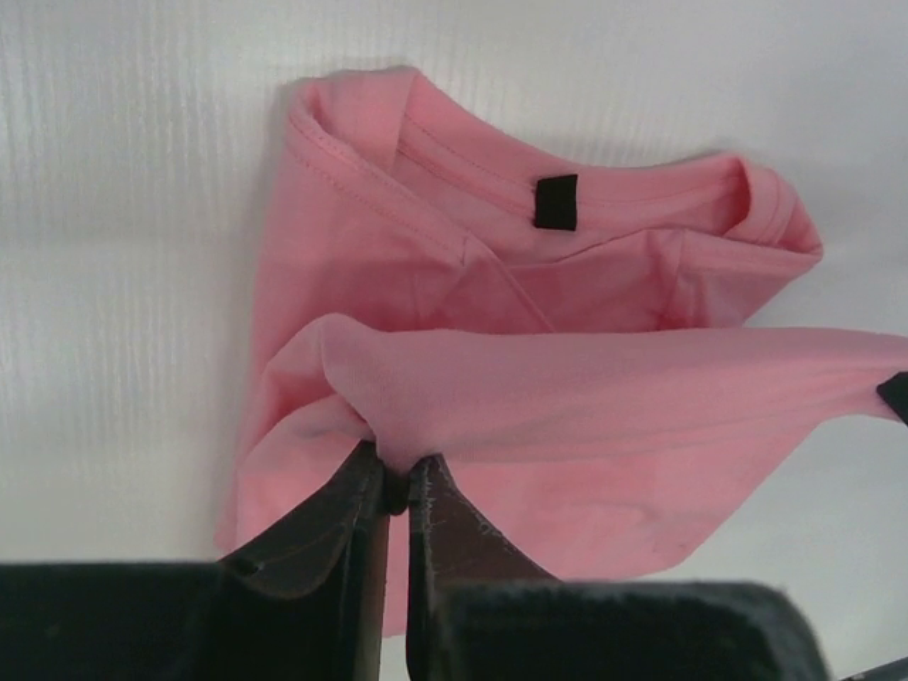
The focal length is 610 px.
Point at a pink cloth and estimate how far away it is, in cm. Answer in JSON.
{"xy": [649, 429], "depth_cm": 19.3}
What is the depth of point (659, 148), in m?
0.23
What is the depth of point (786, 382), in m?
0.20
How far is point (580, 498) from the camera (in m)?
0.25
